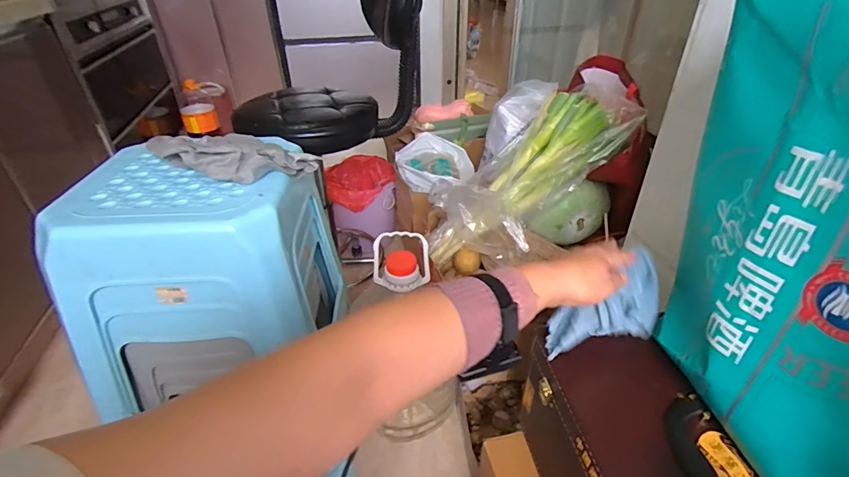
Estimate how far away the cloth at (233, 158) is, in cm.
60.1
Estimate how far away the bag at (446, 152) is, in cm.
136.5
